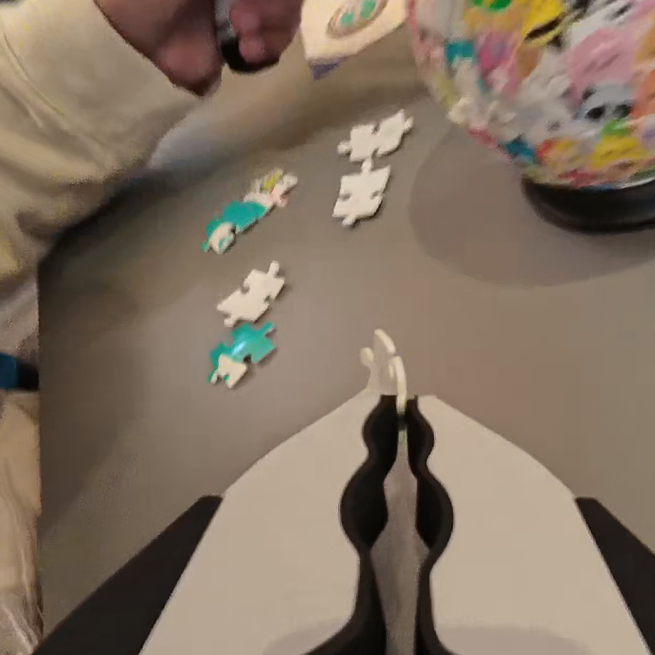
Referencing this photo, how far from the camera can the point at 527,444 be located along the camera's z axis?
0.180 m

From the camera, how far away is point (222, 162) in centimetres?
40.3

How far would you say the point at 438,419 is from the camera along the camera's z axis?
111 mm

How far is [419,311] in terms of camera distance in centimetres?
24.1

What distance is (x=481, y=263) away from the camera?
0.238m

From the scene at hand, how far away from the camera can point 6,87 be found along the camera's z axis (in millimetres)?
368

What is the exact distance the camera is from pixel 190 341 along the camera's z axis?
314 mm

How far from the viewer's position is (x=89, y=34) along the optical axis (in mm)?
350

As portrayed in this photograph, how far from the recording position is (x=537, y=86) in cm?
16.1
